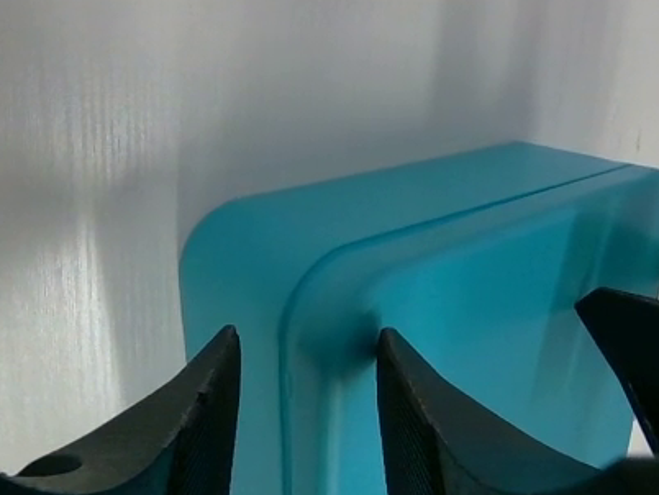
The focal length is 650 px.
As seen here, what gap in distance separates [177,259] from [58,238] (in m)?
0.035

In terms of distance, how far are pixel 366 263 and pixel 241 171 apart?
0.201ft

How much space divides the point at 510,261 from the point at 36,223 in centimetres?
12.5

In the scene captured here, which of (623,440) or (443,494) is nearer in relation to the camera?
(443,494)

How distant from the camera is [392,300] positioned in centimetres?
15.0

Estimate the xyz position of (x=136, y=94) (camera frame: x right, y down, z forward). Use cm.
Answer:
(-5.0, -3.9, 16.6)

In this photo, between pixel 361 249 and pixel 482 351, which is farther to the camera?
pixel 482 351

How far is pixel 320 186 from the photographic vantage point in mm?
208

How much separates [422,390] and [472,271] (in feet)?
0.228

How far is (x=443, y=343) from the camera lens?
0.170m

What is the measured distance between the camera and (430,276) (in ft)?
0.519

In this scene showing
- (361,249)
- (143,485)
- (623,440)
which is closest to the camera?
(143,485)

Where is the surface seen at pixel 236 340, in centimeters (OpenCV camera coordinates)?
(-2.0, 2.0, 14.0)

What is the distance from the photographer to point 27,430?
0.565 feet

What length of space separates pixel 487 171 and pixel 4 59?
0.152m

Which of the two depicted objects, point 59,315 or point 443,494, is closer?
point 443,494

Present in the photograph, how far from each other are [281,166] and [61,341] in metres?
0.082

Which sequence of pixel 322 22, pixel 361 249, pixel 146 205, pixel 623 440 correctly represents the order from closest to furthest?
1. pixel 361 249
2. pixel 146 205
3. pixel 322 22
4. pixel 623 440

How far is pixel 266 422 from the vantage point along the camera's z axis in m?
0.156

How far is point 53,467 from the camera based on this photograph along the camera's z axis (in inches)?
2.82

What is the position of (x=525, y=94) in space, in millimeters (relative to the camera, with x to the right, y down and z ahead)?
(82, -64, 272)

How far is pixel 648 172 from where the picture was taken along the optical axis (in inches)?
8.81

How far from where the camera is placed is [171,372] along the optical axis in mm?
197
